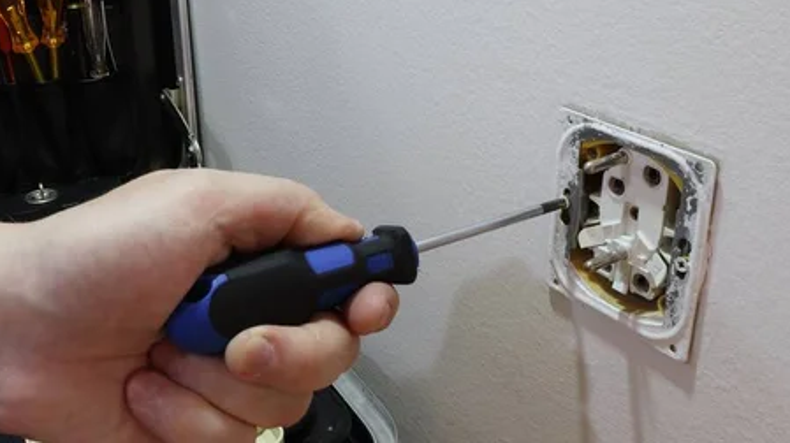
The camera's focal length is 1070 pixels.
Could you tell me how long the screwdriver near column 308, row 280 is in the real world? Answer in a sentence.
My estimate is 8.4 inches.
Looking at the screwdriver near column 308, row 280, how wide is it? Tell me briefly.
1.3 inches or so.
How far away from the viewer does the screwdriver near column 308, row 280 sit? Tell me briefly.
21.6 inches, roughly.
